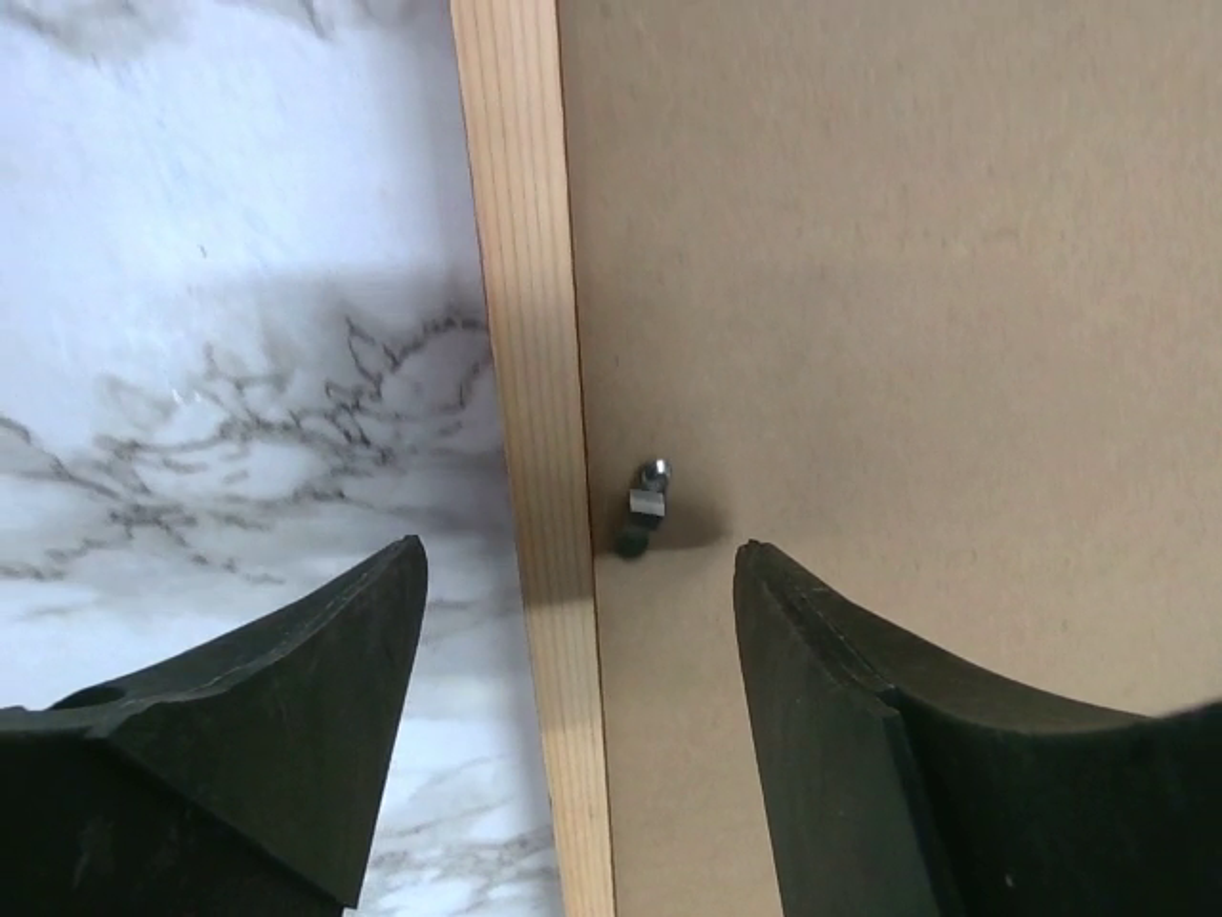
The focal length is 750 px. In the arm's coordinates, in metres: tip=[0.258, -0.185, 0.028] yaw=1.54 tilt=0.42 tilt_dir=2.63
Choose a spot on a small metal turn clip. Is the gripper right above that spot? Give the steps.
Small metal turn clip: pixel (646, 495)
Going straight down, the gripper lands at: (584, 561)
Offset right in the image ≈ 0.015 m
Offset up in the image ≈ 0.008 m
Image right, in the arm's axes = (cos(yaw), sin(yaw)) = (cos(1.54), sin(1.54)) = (0.031, 1.000)
Image up, in the arm's axes = (-sin(yaw), cos(yaw)) = (-1.000, 0.031)
Move = offset right × image right + offset up × image up = 0.015 × (0.031, 1.000) + 0.008 × (-1.000, 0.031) = (-0.008, 0.015) m
New position = tip + move = (0.258, -0.185) + (-0.008, 0.015) = (0.250, -0.170) m
Length of the move = √((-0.008)² + 0.015²) = 0.017 m
Lined up (within 0.02 m)? 0.017 < 0.02, so yes
